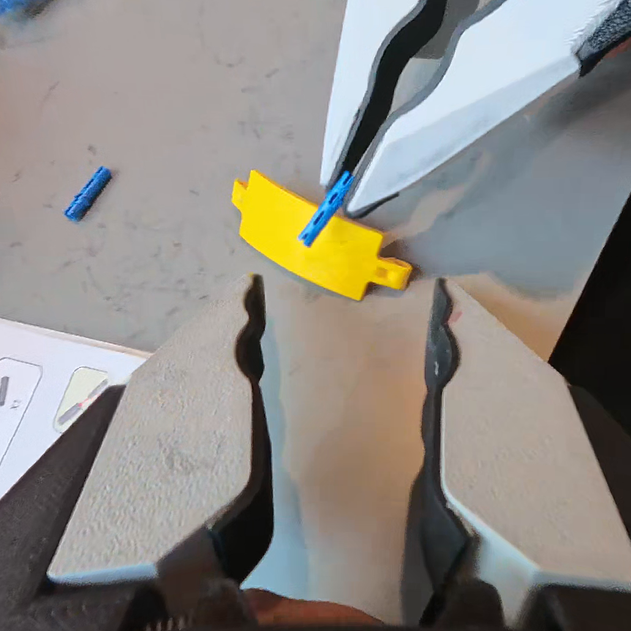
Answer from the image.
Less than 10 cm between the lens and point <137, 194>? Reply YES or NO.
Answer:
NO
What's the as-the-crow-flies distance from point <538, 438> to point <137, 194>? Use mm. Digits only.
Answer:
171
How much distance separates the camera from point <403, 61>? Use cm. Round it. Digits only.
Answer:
13
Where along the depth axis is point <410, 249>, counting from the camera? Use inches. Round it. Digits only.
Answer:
7
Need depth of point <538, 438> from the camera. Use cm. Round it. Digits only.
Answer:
8
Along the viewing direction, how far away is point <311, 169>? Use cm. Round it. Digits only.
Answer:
19
